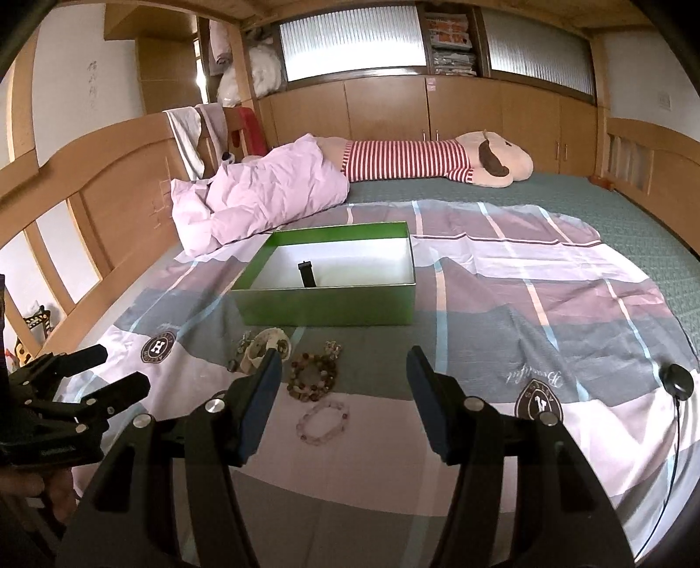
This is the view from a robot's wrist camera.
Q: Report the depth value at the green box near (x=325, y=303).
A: 36.8 cm.
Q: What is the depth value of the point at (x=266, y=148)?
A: 121.3 cm.
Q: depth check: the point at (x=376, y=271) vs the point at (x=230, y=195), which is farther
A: The point at (x=230, y=195).
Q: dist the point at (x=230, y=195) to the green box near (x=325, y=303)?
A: 55.1 cm.
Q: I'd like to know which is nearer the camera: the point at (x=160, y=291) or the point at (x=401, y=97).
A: The point at (x=160, y=291).
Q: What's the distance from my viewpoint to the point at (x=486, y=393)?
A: 26.4 cm.
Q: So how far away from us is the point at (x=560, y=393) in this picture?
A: 22.6 cm.
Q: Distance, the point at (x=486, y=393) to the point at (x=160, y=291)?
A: 69.2 cm.
